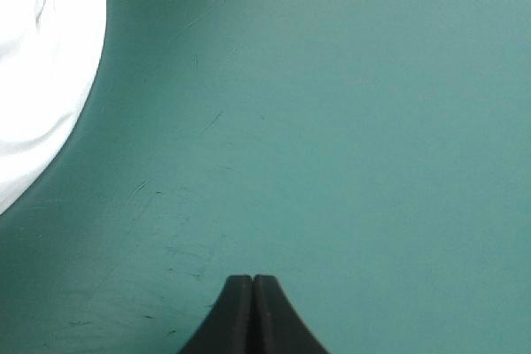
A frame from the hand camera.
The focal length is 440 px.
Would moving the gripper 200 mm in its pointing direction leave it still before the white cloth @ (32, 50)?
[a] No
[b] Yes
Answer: [b] Yes
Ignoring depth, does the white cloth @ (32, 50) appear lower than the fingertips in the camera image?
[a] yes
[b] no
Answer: [b] no
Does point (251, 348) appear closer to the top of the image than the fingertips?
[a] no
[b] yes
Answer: [a] no
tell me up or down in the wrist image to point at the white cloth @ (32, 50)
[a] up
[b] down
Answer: [a] up
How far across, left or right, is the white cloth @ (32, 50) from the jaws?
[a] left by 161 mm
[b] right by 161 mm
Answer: [a] left by 161 mm
